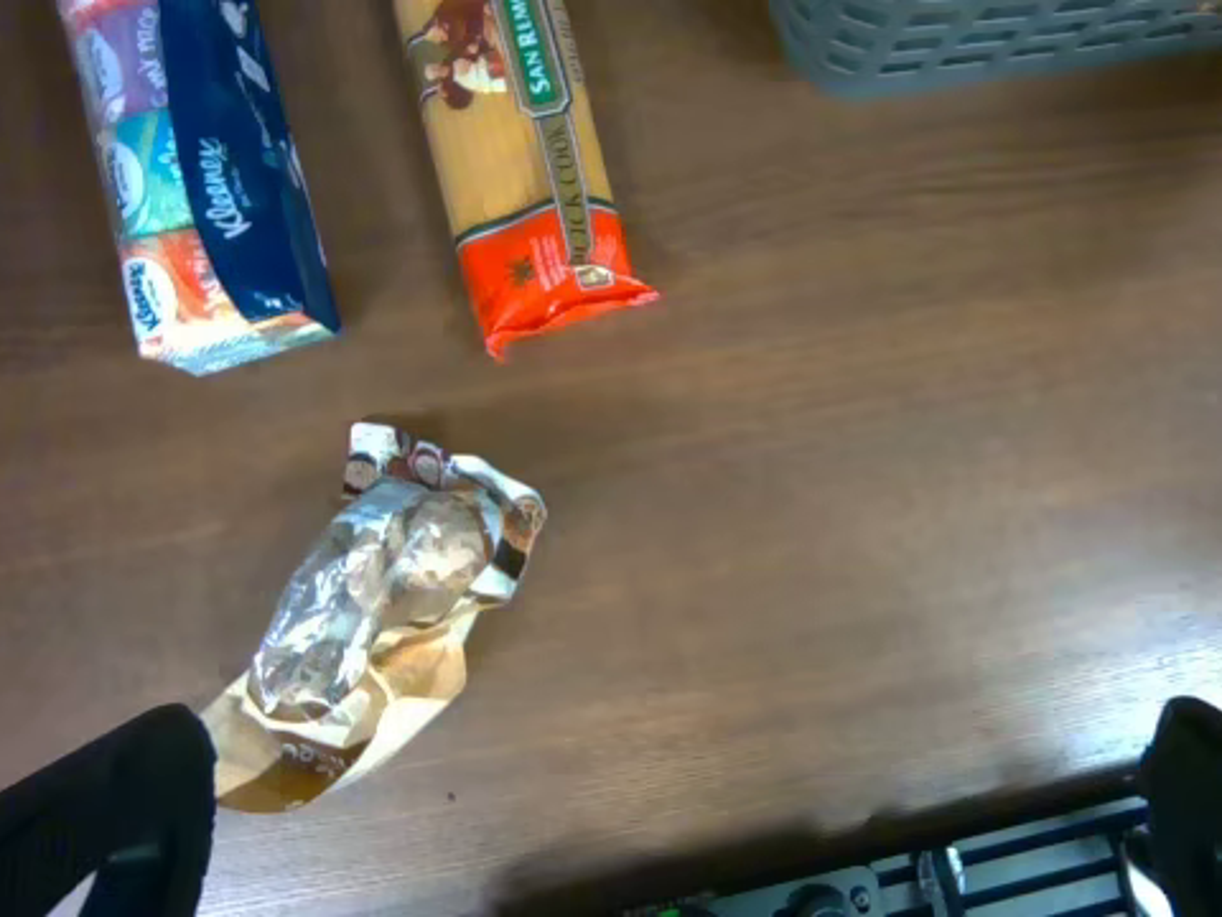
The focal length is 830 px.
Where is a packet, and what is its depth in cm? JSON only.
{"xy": [227, 291], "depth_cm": 35.7}
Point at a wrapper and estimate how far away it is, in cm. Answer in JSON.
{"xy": [357, 673], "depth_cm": 35.8}
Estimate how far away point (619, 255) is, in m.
0.41
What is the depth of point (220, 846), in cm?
39.5
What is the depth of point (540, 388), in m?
0.43
